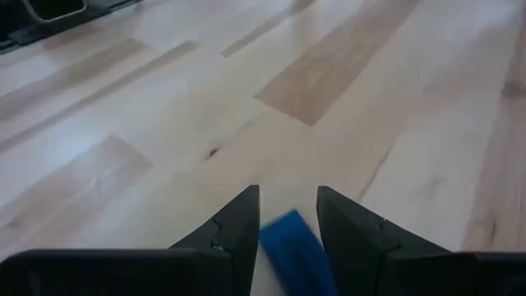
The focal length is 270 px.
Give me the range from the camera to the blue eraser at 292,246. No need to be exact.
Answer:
Around 11 cm.
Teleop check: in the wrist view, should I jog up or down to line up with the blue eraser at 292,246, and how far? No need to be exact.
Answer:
That's 2 cm down, gripper frame.
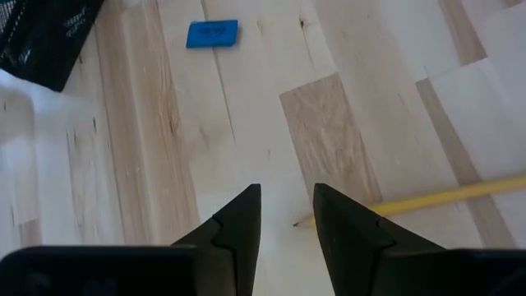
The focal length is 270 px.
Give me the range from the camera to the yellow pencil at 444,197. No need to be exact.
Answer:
Around 16 cm.
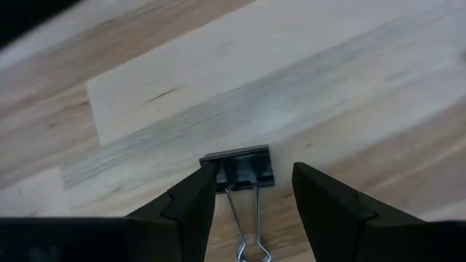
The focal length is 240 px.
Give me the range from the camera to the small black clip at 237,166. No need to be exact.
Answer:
Around 12 cm.
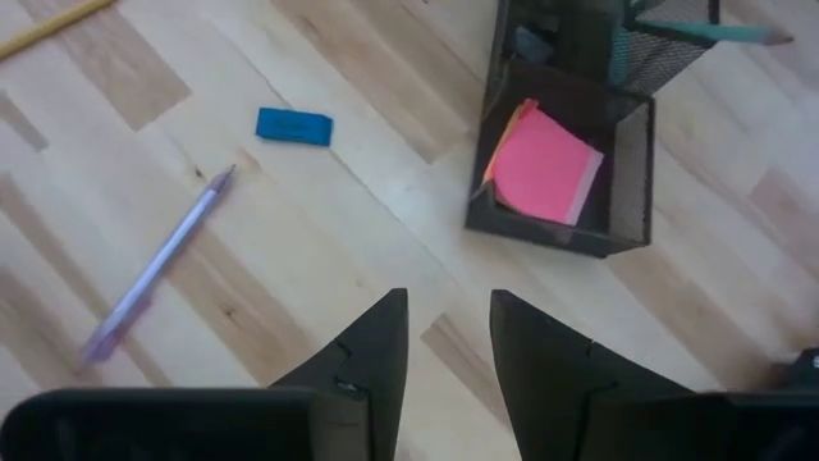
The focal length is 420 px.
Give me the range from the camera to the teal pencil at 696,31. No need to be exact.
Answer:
Around 23 cm.
